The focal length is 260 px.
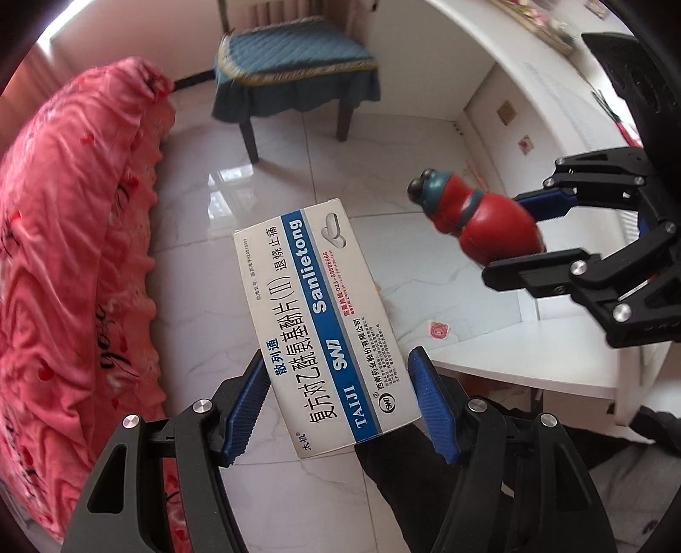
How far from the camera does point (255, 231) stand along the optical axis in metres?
0.111

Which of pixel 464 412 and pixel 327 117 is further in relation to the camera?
pixel 327 117

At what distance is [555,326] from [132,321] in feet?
3.964

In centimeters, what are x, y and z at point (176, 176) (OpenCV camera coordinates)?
(-62.9, -45.4, 80.9)

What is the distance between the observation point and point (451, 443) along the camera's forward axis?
0.060 m

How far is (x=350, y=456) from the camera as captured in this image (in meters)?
0.723

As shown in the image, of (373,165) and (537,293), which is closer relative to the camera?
(537,293)

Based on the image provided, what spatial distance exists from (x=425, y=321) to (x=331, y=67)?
81.8 centimetres

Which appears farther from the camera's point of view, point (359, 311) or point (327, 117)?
point (327, 117)

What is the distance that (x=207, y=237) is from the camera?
788 mm

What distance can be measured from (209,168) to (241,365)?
28.61 inches

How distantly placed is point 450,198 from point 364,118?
107.4 centimetres

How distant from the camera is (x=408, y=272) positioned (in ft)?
2.732

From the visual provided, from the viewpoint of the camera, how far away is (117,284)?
499mm

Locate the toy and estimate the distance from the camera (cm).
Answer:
[476, 217], 9.9 cm

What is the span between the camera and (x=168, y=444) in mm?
56

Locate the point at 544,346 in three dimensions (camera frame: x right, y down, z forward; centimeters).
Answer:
(43.9, 11.5, 41.9)

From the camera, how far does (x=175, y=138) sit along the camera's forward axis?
834 mm

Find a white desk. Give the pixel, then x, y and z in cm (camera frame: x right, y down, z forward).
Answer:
[510, 106], at (64.9, -69.8, 62.6)
